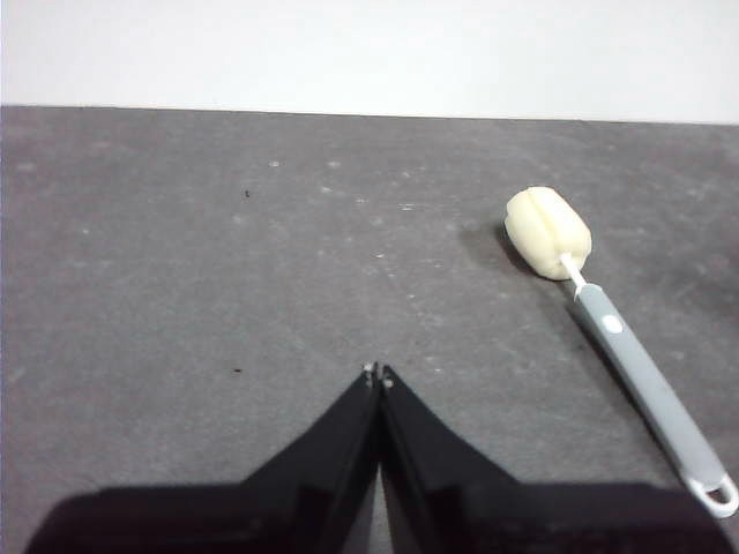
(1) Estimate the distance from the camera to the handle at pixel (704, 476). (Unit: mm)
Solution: 257 mm
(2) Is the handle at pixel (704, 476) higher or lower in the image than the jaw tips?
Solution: lower
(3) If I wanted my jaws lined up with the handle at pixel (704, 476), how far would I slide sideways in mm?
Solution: 158 mm to the right
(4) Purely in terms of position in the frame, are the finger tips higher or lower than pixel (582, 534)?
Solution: higher
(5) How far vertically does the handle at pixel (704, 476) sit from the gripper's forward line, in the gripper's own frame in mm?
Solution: 110 mm down
